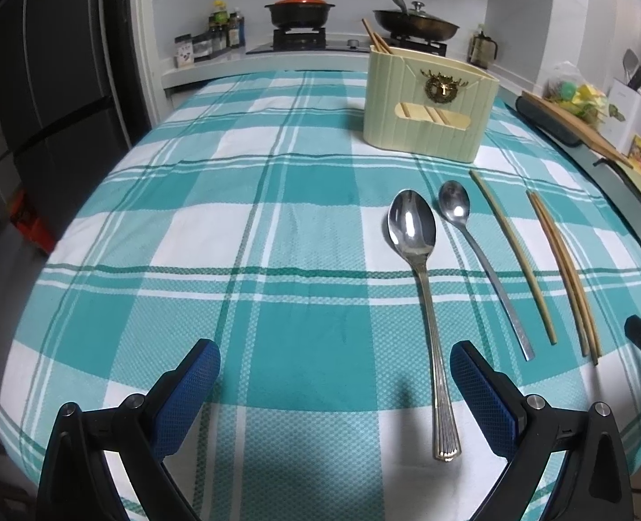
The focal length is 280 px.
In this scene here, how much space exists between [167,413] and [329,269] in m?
0.149

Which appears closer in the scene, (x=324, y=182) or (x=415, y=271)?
(x=415, y=271)

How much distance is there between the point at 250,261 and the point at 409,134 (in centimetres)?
24.4

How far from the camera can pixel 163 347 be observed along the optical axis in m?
0.154

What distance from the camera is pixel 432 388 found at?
0.140 meters

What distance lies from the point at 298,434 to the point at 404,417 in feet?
0.190

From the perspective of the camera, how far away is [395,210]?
214 millimetres

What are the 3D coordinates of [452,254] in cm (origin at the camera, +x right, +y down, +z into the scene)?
(10.7, -0.5, 20.7)

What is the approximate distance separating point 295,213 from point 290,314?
0.322ft

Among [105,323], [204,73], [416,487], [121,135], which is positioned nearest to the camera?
[416,487]

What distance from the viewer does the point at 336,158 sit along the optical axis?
304 millimetres

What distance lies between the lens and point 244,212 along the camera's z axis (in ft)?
0.785

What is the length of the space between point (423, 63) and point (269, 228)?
24.2 centimetres

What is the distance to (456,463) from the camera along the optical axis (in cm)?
10.7

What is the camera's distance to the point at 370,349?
6.23 inches

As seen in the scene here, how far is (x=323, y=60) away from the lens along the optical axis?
0.603 meters

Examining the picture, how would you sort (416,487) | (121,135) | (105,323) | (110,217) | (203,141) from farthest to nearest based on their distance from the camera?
1. (121,135)
2. (203,141)
3. (110,217)
4. (105,323)
5. (416,487)

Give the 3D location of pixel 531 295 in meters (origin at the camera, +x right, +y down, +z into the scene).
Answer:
(0.175, 0.029, 0.180)

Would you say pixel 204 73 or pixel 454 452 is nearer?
pixel 454 452

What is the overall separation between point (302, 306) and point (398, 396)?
0.082 metres

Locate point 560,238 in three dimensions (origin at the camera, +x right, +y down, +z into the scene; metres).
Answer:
(0.269, -0.026, 0.224)

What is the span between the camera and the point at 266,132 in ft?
1.162

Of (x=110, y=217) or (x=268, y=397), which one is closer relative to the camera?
(x=268, y=397)
